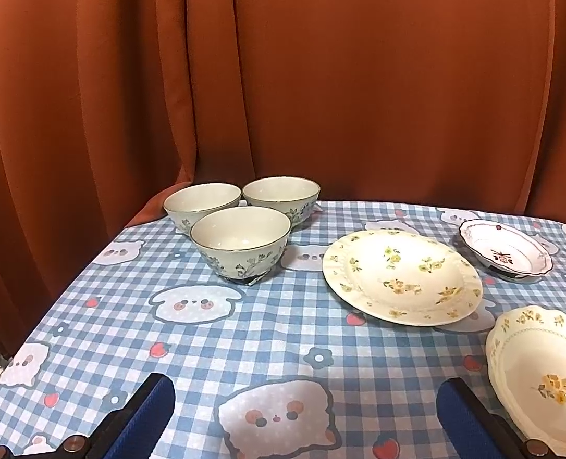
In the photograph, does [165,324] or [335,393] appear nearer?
[335,393]

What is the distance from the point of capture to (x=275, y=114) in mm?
565

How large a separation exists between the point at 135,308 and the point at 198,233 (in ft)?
0.411

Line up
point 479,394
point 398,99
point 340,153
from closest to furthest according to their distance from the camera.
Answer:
point 479,394 < point 398,99 < point 340,153

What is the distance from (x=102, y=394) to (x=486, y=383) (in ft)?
1.267

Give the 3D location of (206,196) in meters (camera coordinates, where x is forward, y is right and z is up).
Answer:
(0.546, -0.132, 0.060)

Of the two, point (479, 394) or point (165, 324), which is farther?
point (165, 324)

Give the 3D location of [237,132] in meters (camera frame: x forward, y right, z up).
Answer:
(0.576, -0.084, 0.181)

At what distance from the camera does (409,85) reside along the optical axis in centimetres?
50.6

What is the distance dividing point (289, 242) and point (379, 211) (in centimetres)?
21.0

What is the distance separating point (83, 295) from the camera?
1.291 ft

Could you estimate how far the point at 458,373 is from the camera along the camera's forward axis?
10.27 inches

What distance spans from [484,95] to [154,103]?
64.8 centimetres

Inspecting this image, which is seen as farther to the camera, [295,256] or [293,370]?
[295,256]

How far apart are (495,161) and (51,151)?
936mm

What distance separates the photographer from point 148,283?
0.413m

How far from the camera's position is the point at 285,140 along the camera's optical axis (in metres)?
0.590

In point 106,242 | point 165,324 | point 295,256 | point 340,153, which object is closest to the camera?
point 165,324

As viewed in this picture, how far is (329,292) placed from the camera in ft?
1.267

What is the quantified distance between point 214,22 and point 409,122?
390mm

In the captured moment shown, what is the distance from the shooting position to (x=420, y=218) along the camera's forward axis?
0.579 meters

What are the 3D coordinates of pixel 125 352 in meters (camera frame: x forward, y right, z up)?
(0.302, -0.175, -0.126)

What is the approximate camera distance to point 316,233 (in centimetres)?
52.4
